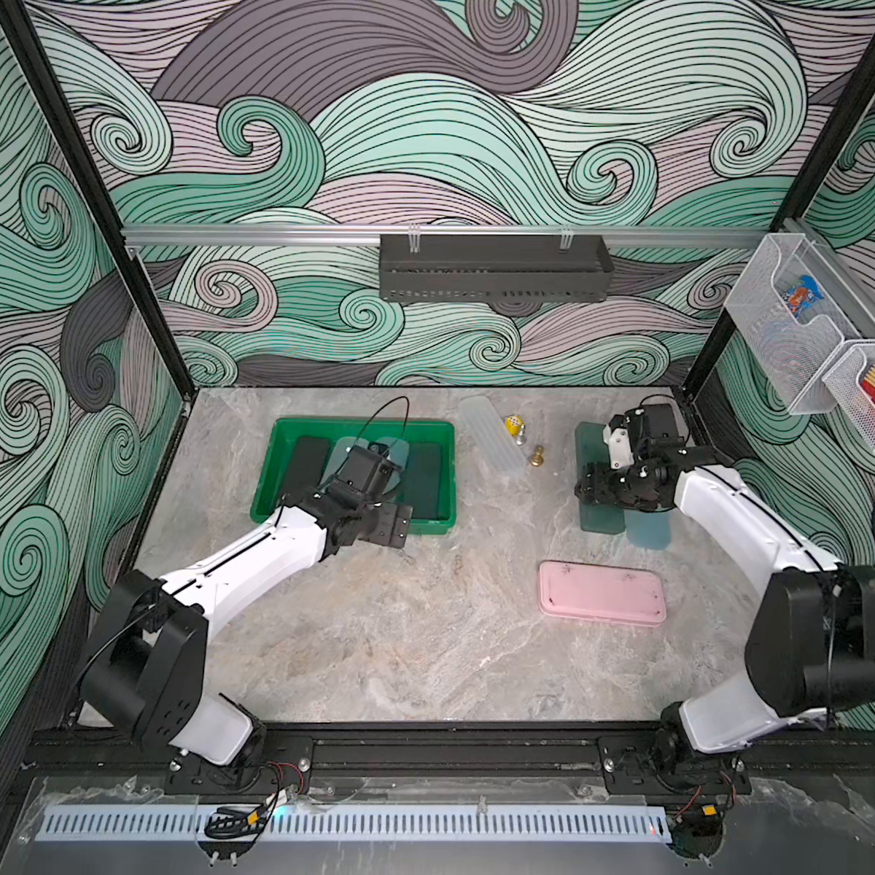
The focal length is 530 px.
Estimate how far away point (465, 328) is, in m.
1.16
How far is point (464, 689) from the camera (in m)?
0.82
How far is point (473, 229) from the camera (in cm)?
96.8
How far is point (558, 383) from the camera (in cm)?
126.8
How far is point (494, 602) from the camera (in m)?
0.91
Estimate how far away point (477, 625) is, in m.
0.88
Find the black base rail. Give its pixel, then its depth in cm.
(782, 760), 76.5 cm
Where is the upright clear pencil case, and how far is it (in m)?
(490, 432), 1.136 m
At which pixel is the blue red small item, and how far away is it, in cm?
(807, 292), 84.4 cm
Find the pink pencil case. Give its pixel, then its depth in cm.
(569, 590), 89.7 cm
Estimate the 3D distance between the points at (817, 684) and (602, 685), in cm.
41.8
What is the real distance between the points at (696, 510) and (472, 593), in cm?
43.0
